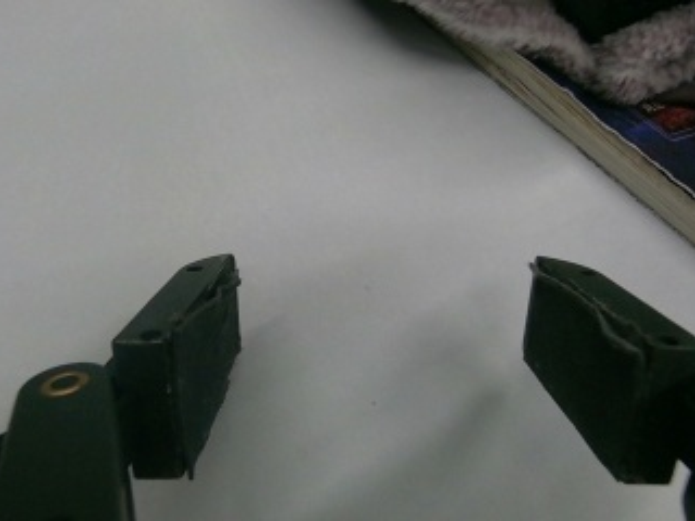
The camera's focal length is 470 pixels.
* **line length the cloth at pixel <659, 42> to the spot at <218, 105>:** 142 millimeters
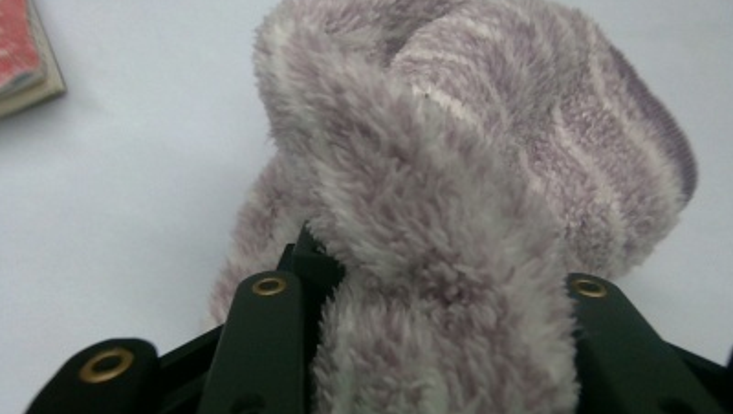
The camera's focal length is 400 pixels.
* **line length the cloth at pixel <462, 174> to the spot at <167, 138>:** 110 millimeters
